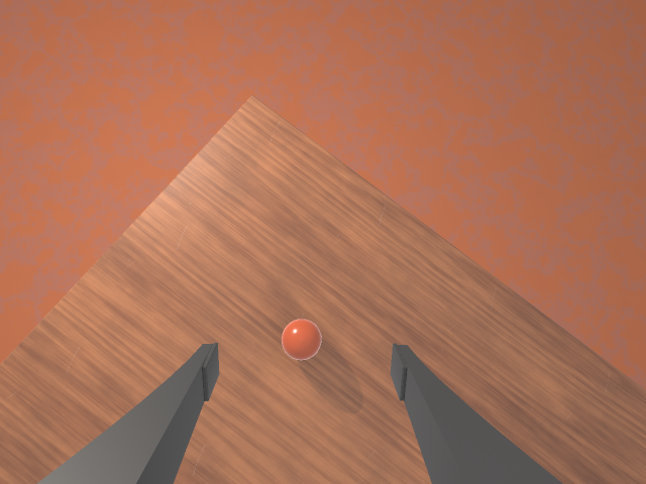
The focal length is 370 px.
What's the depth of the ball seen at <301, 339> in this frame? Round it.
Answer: 40 centimeters
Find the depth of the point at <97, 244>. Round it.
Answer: 119 centimeters
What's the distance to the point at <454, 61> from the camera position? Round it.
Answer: 147 centimeters
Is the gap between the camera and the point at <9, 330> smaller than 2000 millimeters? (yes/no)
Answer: yes
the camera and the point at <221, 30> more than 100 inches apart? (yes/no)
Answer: no
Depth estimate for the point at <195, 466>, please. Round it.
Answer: 40 centimeters
